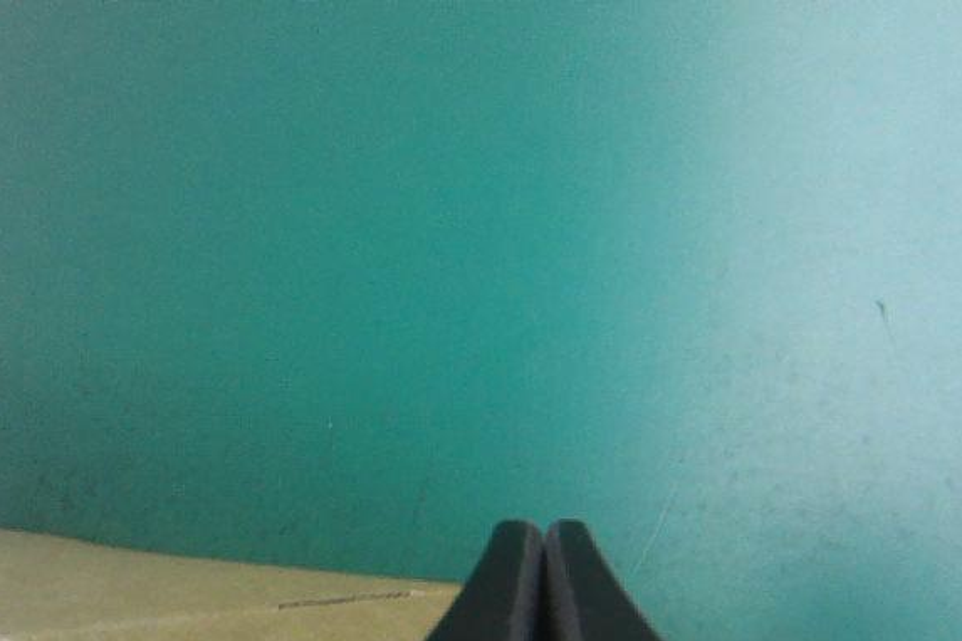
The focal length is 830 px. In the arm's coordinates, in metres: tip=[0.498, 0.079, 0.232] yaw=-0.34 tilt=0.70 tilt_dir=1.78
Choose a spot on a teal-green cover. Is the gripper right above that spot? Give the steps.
Teal-green cover: at (371, 281)
Spot straight below the gripper: (727, 569)
Gap right in the image ≈ -0.136 m
Gap up in the image ≈ 0.107 m
Image right, in the arm's axes = (cos(yaw), sin(yaw)) = (cos(-0.34), sin(-0.34)) = (0.943, -0.333)
Image up, in the arm's axes = (-sin(yaw), cos(yaw)) = (0.333, 0.943)
Move = gap right × image right + gap up × image up = -0.136 × (0.943, -0.333) + 0.107 × (0.333, 0.943) = (-0.093, 0.146) m
Target = tip + move = (0.498, 0.079) + (-0.093, 0.146) = (0.405, 0.225) m
Distance to move = √((-0.093)² + 0.146²) = 0.173 m
Lined up (within 0.02 m)? 0.173 ≥ 0.02, so no
